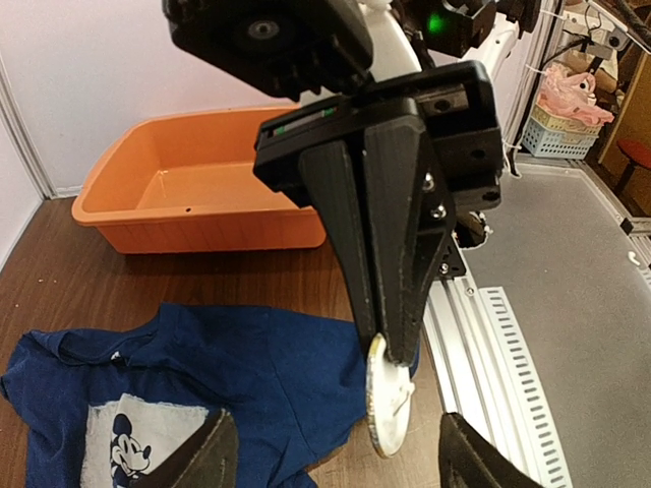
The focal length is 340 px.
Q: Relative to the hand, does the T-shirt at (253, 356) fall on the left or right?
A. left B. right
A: A.
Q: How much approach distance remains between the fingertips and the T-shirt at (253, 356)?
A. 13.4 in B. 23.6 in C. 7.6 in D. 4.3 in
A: C.
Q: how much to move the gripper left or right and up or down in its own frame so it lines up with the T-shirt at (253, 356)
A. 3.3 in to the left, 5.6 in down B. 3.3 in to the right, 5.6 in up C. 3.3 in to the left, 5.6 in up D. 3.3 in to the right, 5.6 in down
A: A.
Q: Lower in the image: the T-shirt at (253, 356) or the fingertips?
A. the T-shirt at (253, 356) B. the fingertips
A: B.
